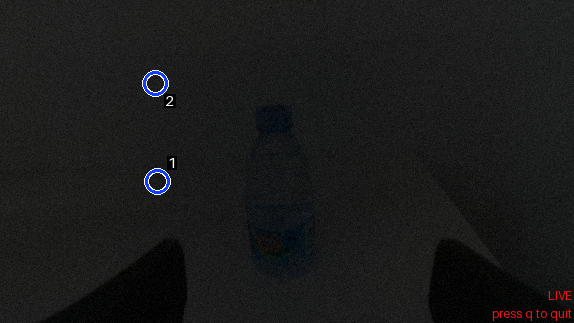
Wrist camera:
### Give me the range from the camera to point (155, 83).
24.1 inches

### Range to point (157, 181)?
23.9 inches

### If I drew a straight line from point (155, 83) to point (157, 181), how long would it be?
5.8 inches

